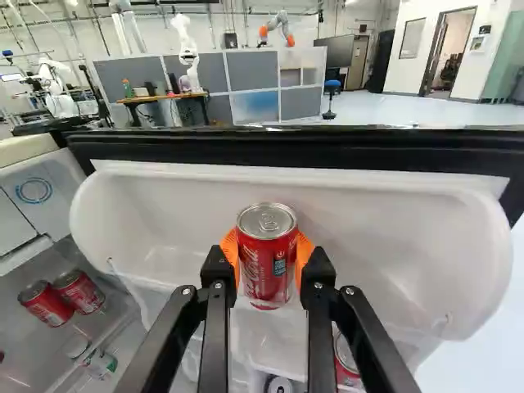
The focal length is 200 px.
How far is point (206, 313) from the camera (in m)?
0.11
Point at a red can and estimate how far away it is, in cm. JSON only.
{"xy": [267, 261], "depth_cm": 16.8}
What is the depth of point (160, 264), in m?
0.26
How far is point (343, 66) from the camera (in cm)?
758.1
